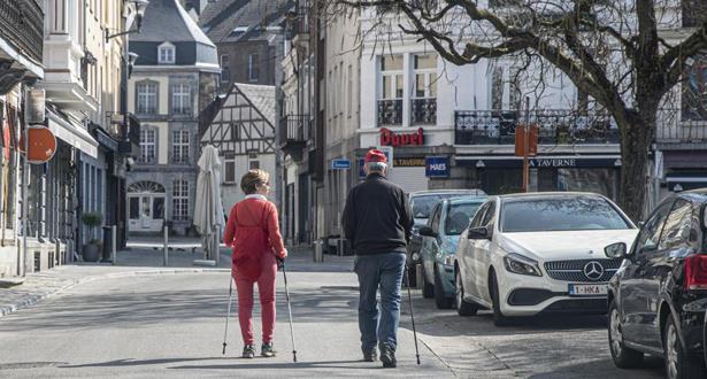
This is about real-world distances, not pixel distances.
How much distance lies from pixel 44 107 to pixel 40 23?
175 centimetres

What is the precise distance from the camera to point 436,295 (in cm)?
2297

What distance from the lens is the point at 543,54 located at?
24.0 meters

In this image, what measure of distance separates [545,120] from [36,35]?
73.6ft

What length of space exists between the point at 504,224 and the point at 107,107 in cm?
3919

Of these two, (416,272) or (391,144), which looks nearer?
(416,272)

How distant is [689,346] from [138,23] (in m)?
45.2

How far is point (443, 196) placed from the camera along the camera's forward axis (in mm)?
32500

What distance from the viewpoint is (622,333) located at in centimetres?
1307

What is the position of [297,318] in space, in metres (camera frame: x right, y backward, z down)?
(-0.70, -20.09, 1.61)

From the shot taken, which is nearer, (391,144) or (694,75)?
(694,75)

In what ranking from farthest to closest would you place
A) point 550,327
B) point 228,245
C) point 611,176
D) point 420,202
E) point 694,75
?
point 611,176 > point 420,202 > point 694,75 > point 550,327 > point 228,245

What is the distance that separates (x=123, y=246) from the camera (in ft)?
201

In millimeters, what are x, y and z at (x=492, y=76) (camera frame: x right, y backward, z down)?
(4498, -52094, -3661)

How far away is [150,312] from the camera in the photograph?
2136 centimetres

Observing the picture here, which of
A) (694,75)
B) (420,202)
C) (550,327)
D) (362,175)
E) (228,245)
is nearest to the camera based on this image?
(228,245)

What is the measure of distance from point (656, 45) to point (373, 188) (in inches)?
437

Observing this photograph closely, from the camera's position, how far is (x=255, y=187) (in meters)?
15.0

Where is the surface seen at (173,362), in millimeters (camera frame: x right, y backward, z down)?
(-1560, -13930, 1496)

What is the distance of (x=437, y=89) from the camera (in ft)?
172

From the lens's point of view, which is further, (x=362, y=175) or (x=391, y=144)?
(x=391, y=144)

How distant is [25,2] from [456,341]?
16.4m

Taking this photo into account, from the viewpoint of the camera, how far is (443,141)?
52.3 meters
